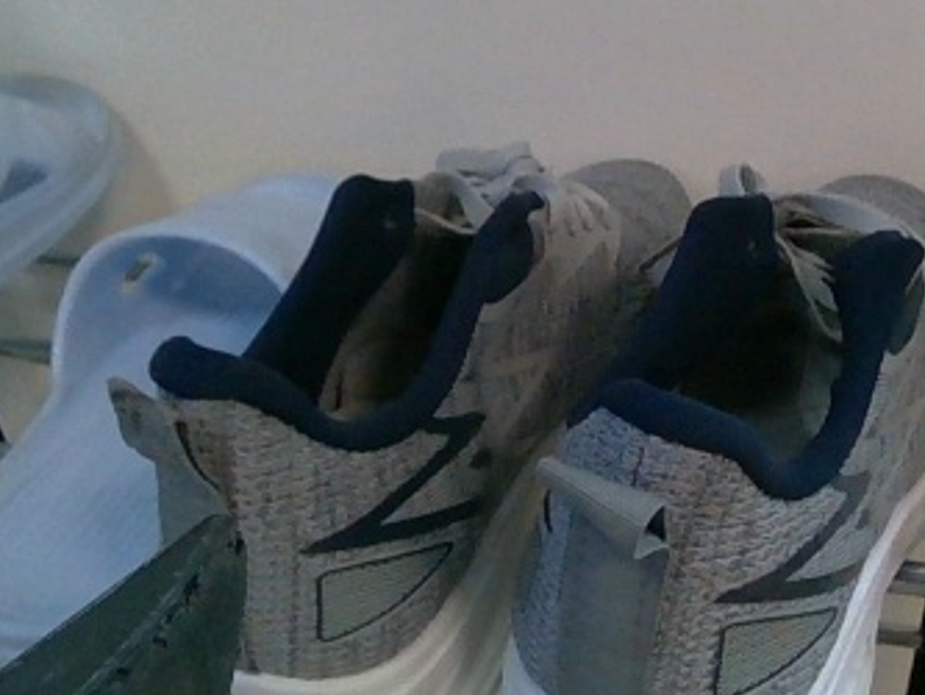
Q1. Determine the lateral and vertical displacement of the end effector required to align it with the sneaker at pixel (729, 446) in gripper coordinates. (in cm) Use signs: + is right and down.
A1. [1.0, 3.6]

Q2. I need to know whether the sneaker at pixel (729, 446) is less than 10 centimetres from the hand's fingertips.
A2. Yep.

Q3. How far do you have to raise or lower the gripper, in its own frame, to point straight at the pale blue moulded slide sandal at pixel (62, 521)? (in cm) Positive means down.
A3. 13.1

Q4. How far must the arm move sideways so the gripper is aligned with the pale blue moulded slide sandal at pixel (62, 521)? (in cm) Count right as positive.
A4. -15.8

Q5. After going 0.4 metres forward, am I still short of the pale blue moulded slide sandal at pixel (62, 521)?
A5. Nope.

